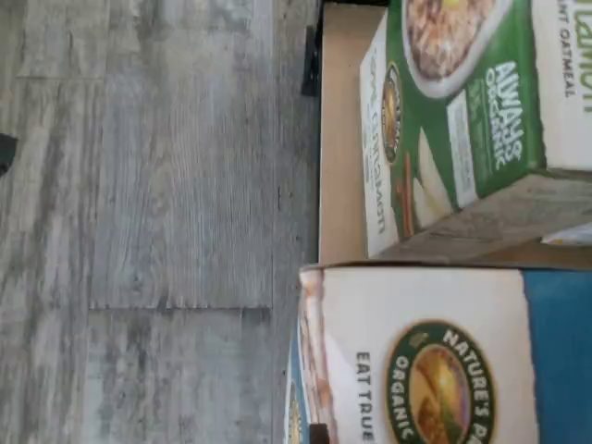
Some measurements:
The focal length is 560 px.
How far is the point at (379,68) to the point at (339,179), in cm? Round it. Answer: 8 cm.
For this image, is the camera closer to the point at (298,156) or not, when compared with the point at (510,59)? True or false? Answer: False.
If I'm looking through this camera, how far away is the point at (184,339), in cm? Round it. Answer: 41 cm.
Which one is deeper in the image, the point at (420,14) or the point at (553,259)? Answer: The point at (553,259).
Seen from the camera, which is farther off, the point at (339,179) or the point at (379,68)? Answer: The point at (339,179).
